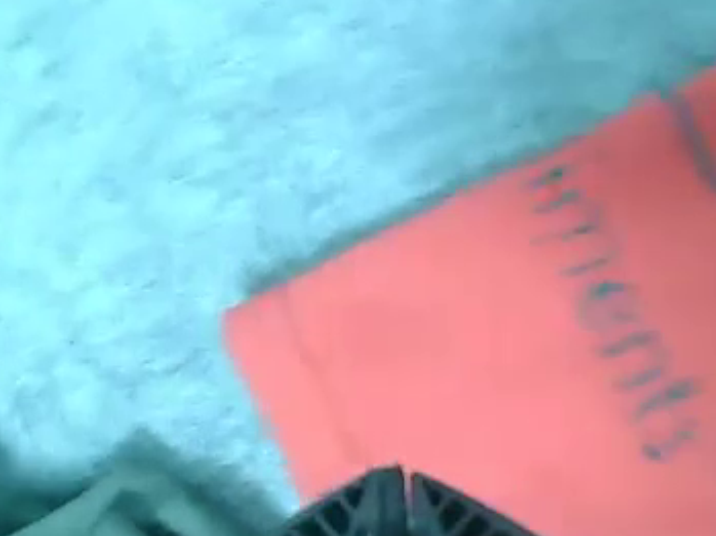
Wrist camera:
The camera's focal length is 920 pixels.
- What's the distance between pixel (507, 456) and pixel (444, 179)?
[1] 14.1cm
[2] 6.8cm
- [2]
- What's the distance between pixel (216, 165) and pixel (360, 175)?
[1] 3.7cm
[2] 1.9cm
- [1]
- What's the distance between pixel (497, 72) and pixel (610, 487)?
[1] 20.6cm
[2] 10.1cm
- [2]
- what depth is pixel (360, 175) at
[1] 13.7cm
[2] 22.7cm
- [2]
- How far back from the lens is pixel (444, 179)?
[1] 11.0cm
[2] 44.5cm
[3] 22.1cm
[4] 5.4cm
- [3]
- What is the depth value of pixel (649, 35)?
[1] 9.7cm
[2] 20.7cm
[3] 4.5cm
[4] 2.1cm
- [2]
- What's the z-distance of pixel (507, 456) from the camera?
[1] 21.7cm
[2] 13.9cm
- [1]
- Where along the depth axis is pixel (497, 72), counting from the camera?
[1] 39.4cm
[2] 21.7cm
- [2]
